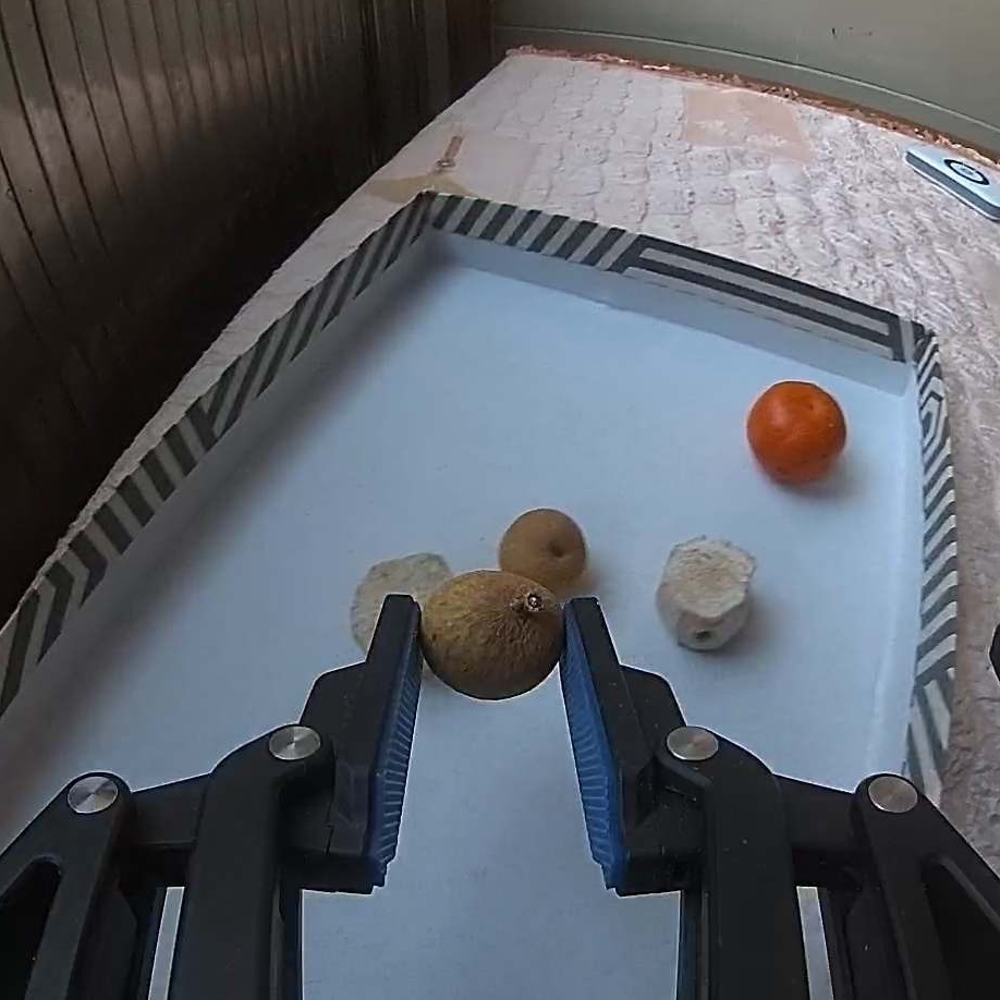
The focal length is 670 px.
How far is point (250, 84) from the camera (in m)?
0.406
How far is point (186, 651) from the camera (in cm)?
17.6
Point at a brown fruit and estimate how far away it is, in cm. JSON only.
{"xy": [492, 625], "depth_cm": 10.9}
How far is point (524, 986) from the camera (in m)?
0.119
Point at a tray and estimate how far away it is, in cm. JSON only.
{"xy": [486, 360], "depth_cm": 25.5}
